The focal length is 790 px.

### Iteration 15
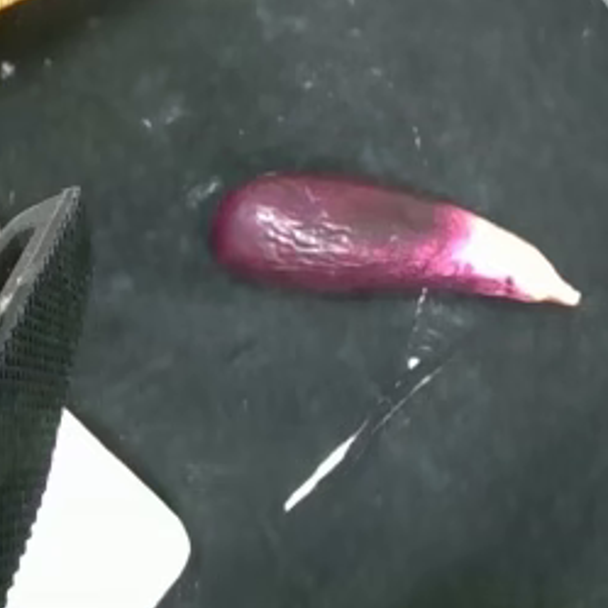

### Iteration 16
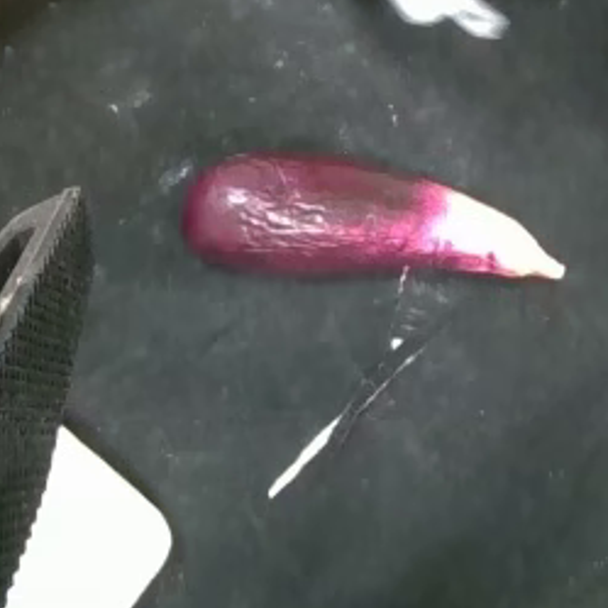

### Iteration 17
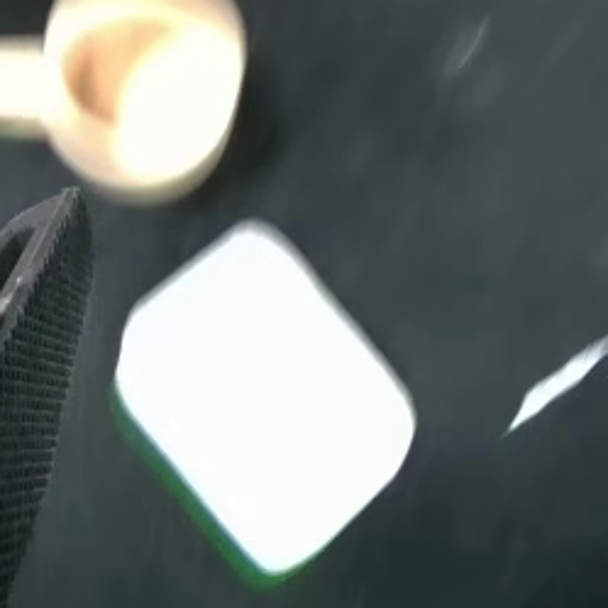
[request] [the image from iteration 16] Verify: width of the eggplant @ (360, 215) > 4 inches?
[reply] no
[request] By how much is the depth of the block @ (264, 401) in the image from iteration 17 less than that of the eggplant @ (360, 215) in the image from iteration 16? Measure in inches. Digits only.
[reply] 2.5
